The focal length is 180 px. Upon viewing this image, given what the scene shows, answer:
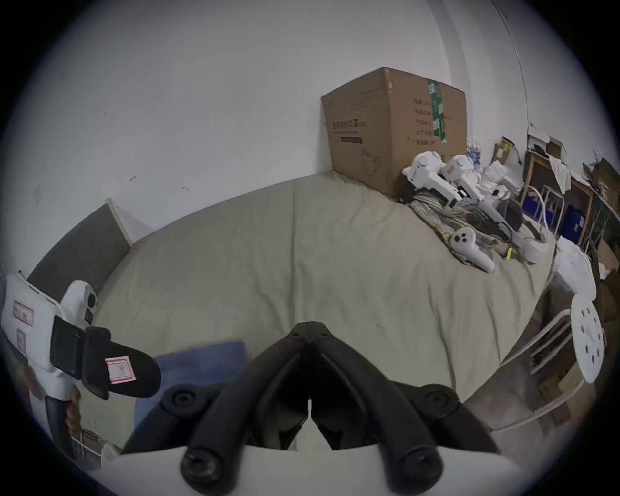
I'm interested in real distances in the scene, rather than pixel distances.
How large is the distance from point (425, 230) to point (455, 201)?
15.1 centimetres

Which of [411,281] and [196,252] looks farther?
[196,252]

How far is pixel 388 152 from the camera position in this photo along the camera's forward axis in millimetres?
575

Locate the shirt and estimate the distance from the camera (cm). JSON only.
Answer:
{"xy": [201, 362], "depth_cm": 22.7}

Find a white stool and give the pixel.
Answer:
(586,339)

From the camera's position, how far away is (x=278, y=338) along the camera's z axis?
0.890ft

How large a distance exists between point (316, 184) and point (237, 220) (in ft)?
1.435

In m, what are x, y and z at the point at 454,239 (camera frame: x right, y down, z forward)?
(0.351, -0.021, 0.356)

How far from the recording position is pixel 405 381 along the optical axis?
18.1cm

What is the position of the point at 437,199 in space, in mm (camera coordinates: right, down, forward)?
(413, -160, 489)

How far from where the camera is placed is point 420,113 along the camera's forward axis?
484 millimetres

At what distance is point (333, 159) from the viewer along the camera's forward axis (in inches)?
42.39

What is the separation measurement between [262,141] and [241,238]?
0.689 m

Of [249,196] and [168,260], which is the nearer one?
[168,260]

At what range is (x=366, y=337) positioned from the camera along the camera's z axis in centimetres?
25.0

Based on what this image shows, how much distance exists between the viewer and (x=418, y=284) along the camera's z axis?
30.7cm

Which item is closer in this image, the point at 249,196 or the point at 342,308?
the point at 342,308

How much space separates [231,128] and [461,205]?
3.704 ft

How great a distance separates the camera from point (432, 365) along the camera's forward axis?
185mm
